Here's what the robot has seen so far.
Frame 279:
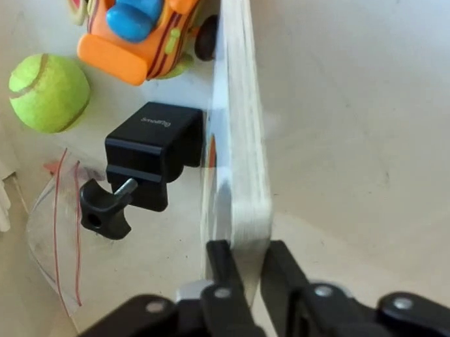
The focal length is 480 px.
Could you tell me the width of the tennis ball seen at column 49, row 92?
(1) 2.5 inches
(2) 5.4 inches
(1) 2.5 inches
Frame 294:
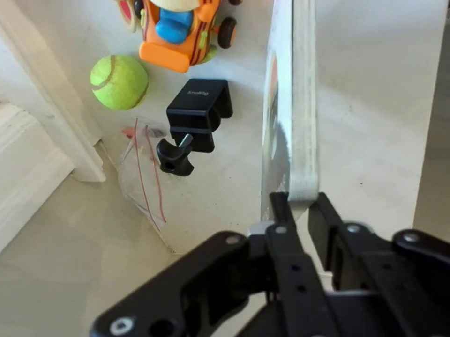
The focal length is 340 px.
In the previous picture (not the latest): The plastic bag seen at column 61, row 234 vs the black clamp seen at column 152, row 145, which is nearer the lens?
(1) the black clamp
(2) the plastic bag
(1) the black clamp
